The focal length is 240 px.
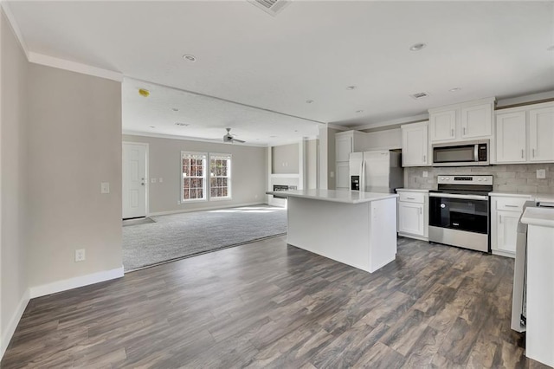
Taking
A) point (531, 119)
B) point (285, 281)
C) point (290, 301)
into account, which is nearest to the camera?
point (290, 301)

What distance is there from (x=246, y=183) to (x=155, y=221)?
149 inches

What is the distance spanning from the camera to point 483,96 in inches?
146

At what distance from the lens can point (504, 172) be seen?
3.93 metres

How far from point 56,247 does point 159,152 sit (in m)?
5.25

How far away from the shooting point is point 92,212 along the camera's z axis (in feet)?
8.93

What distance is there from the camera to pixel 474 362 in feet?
5.20

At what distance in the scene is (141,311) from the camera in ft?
7.19

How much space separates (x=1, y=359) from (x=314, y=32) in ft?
10.9

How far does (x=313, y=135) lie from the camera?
770cm

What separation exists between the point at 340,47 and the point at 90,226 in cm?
327

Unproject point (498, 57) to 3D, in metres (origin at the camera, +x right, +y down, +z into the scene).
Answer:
(2.32, -1.33, 2.53)

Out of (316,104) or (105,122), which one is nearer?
(105,122)

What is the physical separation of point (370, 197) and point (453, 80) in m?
1.87

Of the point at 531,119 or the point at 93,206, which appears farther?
the point at 531,119

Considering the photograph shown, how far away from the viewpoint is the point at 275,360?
160 cm

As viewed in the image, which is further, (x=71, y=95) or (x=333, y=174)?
(x=333, y=174)

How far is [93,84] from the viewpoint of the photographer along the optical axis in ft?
8.96

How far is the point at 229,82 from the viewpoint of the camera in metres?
3.21

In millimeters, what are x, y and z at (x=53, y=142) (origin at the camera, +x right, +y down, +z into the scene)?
(-2327, -437, 2516)

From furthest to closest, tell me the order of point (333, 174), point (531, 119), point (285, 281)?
point (333, 174), point (531, 119), point (285, 281)

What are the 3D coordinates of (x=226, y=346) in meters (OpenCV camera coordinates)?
(-0.36, 1.17, 1.74)

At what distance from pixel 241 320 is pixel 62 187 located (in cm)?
231
